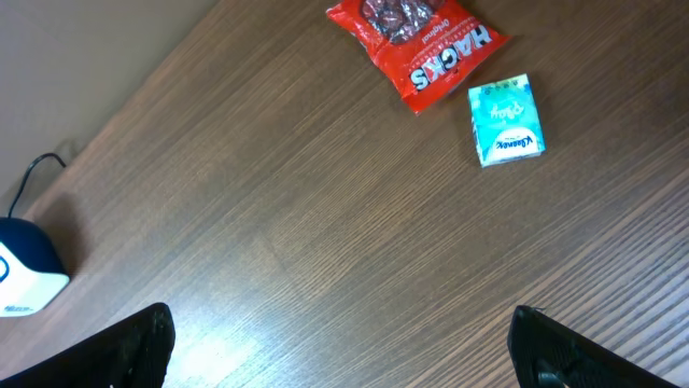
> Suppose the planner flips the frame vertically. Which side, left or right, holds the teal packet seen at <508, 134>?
right
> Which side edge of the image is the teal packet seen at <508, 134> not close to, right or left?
left
